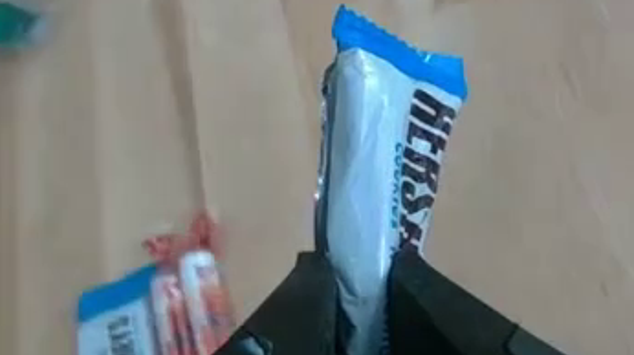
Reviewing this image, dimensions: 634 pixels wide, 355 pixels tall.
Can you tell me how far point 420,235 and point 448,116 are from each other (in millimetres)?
25

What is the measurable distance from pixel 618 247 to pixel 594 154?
0.090ft

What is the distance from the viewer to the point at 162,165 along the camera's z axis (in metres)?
0.229

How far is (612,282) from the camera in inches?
6.19

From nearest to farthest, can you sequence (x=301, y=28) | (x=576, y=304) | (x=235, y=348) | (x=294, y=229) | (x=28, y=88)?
(x=235, y=348) < (x=576, y=304) < (x=294, y=229) < (x=301, y=28) < (x=28, y=88)

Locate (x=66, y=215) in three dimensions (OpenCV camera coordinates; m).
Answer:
(-0.101, 0.015, 0.239)

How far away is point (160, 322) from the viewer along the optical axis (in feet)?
0.646

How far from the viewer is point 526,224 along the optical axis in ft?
0.561

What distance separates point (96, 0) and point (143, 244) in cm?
12.9

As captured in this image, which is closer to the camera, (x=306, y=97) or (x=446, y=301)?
(x=446, y=301)

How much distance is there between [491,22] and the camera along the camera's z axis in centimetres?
19.7

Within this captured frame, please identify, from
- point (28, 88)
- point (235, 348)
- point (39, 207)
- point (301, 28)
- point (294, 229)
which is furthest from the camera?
point (28, 88)

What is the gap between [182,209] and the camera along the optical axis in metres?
0.219

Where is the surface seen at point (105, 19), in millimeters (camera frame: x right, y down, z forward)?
(-97, -72, 272)

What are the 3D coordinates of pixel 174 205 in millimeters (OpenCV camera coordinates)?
(-52, 10, 220)

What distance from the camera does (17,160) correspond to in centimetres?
26.2

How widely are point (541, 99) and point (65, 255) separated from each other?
7.18 inches

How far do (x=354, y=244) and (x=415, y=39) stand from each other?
125mm

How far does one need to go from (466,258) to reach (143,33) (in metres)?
0.169

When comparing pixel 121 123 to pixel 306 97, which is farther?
pixel 121 123

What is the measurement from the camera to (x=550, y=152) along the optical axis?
0.575 feet

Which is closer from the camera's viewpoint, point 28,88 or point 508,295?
point 508,295

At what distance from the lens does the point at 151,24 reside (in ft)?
0.848
